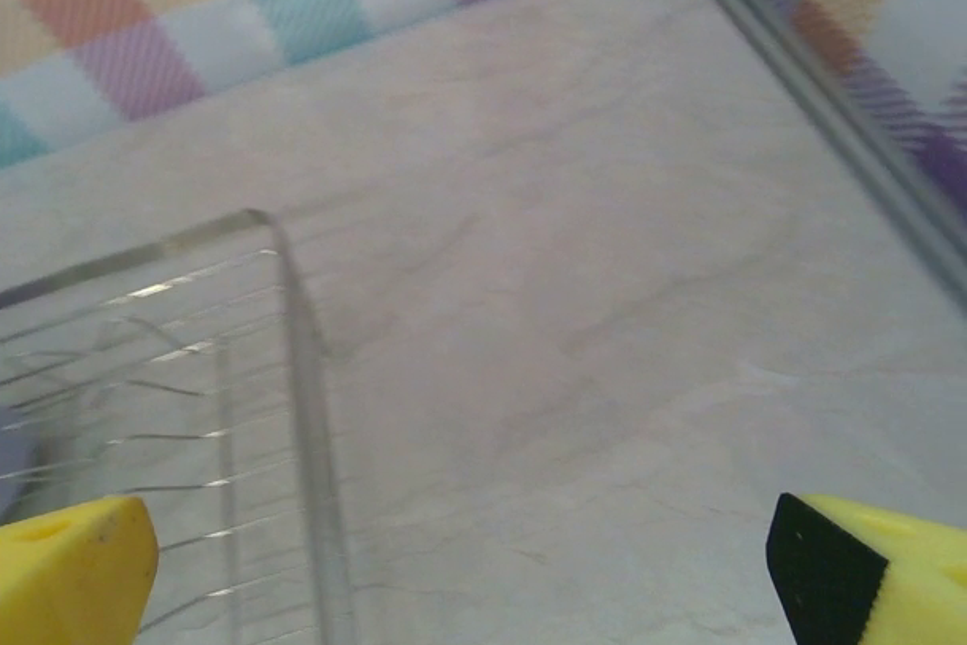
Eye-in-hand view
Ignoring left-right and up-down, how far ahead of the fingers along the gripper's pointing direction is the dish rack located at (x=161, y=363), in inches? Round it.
12

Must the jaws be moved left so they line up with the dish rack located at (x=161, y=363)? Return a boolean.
True

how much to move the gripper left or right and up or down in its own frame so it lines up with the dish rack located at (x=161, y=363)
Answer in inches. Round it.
left by 8 and down by 7

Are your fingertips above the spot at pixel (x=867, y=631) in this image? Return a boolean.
True

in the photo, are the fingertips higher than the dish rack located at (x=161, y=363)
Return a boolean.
False

